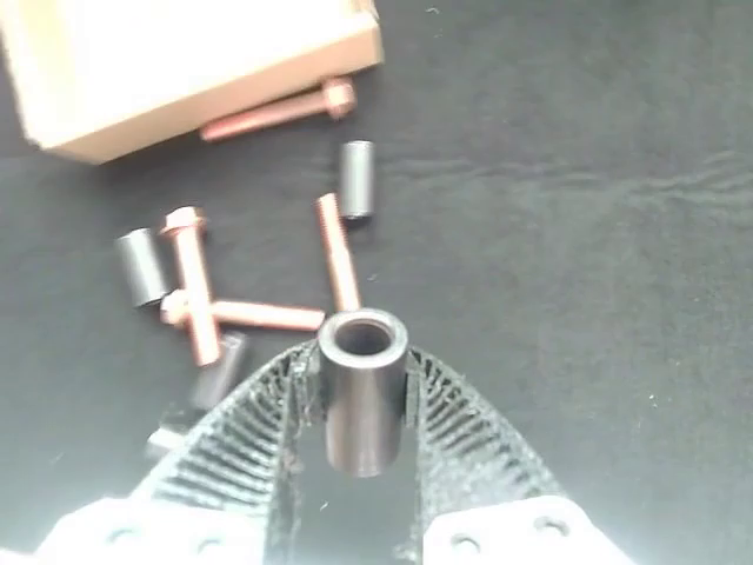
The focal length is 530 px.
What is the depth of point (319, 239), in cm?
27.1
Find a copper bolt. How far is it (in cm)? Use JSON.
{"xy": [333, 99], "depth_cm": 25.2}
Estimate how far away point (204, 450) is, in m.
0.092
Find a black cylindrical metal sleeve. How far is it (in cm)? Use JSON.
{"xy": [361, 341], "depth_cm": 12.7}
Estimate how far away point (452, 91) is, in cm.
26.4
